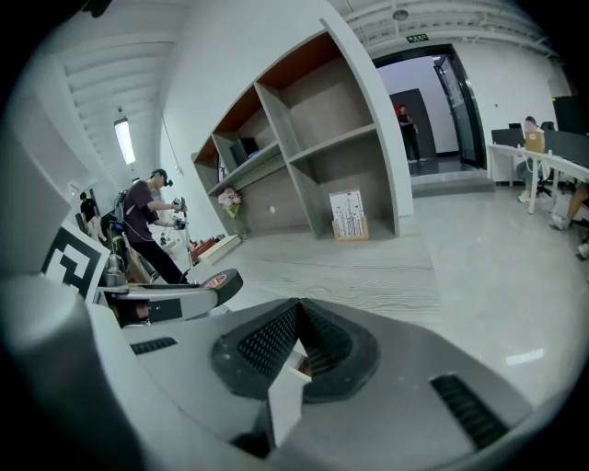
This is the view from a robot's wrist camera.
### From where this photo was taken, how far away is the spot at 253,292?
33.3 centimetres

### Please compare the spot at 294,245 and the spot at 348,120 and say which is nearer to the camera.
the spot at 348,120

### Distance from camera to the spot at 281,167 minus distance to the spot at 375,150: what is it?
19.6 centimetres

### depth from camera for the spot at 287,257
43.8 centimetres

